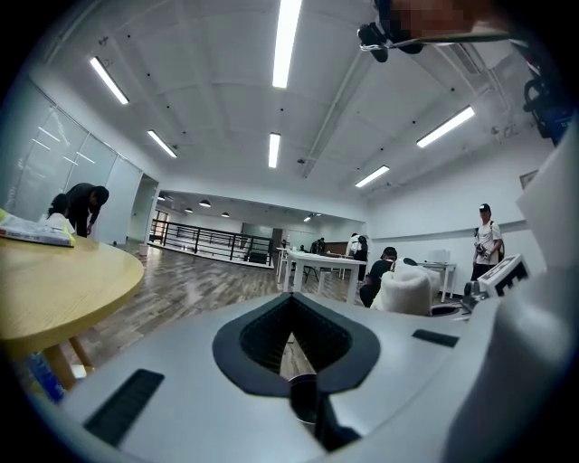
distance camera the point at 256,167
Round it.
450 centimetres
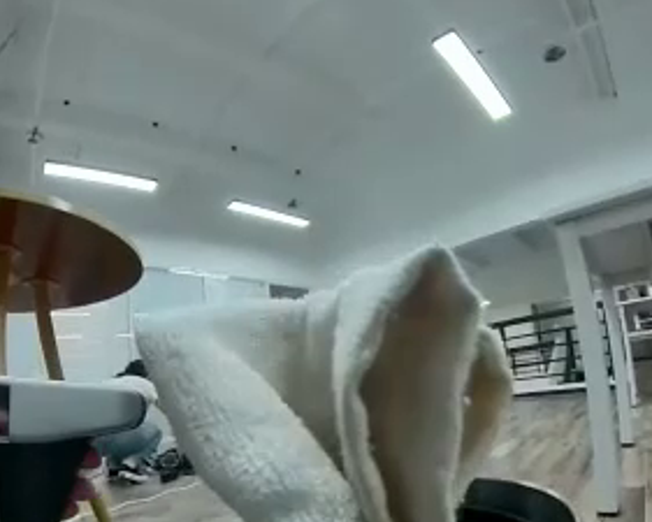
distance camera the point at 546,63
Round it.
342 centimetres
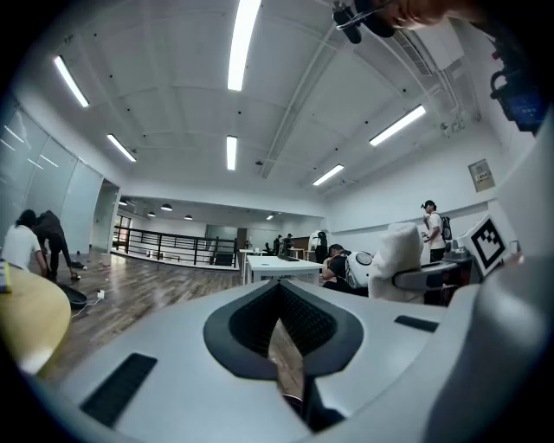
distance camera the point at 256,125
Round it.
272 centimetres
